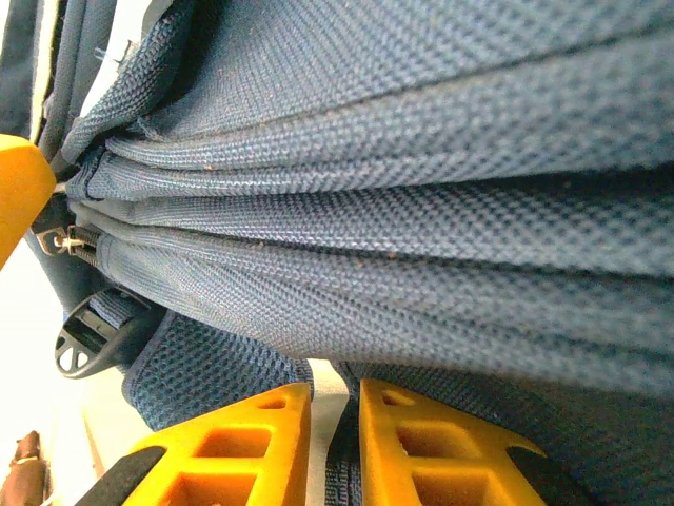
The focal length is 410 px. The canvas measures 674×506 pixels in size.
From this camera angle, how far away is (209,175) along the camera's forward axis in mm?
77

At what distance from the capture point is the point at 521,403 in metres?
0.065

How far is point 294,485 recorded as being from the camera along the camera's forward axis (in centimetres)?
6.2

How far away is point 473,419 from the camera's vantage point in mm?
72

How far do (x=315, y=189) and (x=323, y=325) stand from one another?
2.1 cm

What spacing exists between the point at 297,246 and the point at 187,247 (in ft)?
0.102

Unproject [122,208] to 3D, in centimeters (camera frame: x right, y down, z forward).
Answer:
(-5.6, -1.1, 10.5)

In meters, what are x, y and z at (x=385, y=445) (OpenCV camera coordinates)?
(0.007, 0.030, 0.064)

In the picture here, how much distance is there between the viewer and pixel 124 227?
105 millimetres

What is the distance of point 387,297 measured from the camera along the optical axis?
55 mm

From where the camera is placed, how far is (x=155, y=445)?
64mm

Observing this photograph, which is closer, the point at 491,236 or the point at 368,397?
the point at 491,236

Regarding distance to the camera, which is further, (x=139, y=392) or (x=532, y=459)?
(x=139, y=392)

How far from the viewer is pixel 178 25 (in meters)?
0.082

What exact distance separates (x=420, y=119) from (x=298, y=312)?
36 mm

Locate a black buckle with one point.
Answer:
(90, 337)

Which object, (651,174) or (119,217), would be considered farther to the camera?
(119,217)

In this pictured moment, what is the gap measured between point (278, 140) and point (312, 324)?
0.029 metres
